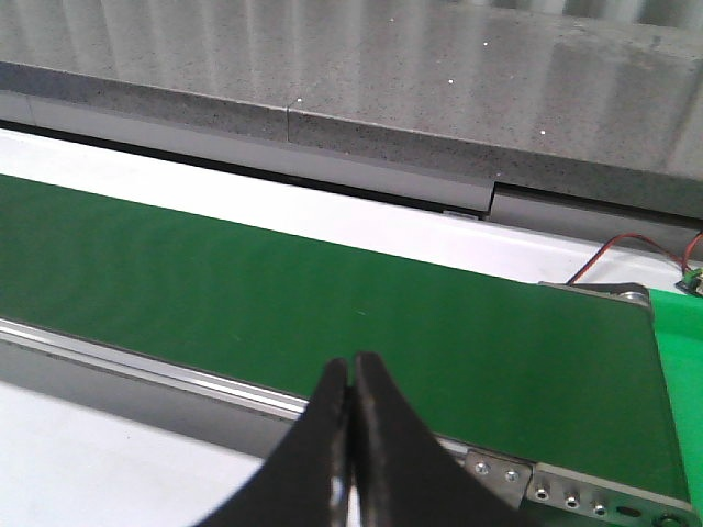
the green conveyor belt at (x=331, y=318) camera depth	36.2 cm
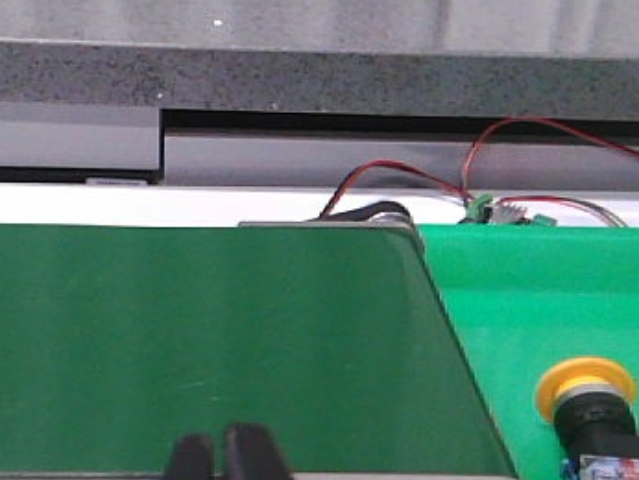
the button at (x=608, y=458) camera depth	33.7 cm
